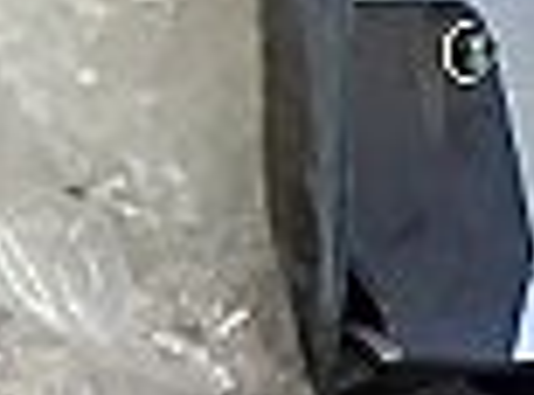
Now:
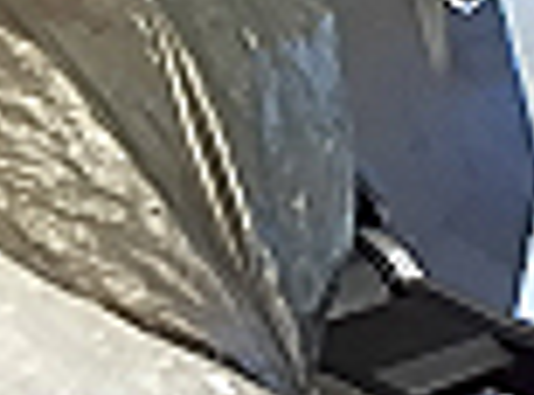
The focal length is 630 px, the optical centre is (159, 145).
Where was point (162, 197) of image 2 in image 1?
out of view
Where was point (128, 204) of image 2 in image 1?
out of view
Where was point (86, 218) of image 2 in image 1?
out of view
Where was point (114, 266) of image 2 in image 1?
out of view
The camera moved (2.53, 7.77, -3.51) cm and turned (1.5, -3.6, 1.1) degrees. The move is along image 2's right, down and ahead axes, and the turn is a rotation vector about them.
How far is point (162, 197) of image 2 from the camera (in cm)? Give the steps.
In image 1: out of view, so can't triangulate
Estimated depth ≈ 13.5 cm
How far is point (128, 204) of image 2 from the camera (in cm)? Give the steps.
In image 1: out of view, so can't triangulate
Estimated depth ≈ 13.3 cm
